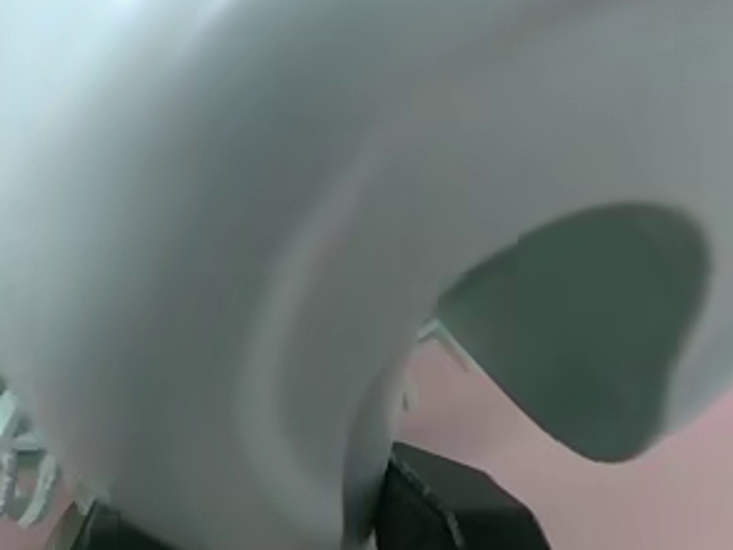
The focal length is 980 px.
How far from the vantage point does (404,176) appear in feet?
0.200

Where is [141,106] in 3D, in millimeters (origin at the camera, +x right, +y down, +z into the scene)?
(-12, -9, 53)

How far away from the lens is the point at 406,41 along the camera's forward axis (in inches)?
2.15

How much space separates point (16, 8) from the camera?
5.5 centimetres

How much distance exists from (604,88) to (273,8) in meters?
0.022

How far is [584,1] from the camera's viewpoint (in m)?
0.058

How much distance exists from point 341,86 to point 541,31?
0.46 inches

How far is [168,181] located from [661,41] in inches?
1.17

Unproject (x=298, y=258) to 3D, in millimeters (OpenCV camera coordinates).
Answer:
(-4, -1, 61)

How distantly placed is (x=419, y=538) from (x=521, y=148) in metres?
0.032

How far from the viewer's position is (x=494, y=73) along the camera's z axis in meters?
0.059

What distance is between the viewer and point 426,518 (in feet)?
0.249

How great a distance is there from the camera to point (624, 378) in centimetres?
7.6

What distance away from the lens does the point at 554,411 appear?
8.3 centimetres

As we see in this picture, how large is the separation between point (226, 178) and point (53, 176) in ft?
0.033

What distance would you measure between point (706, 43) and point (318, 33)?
0.081ft

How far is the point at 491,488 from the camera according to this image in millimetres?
80

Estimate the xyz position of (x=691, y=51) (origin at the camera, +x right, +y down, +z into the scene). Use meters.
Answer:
(0.019, -0.013, 0.064)
